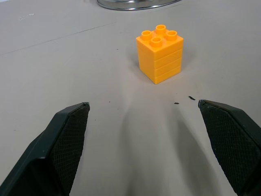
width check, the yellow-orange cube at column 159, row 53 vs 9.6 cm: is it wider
No.

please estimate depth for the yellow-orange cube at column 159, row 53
13.8 cm.

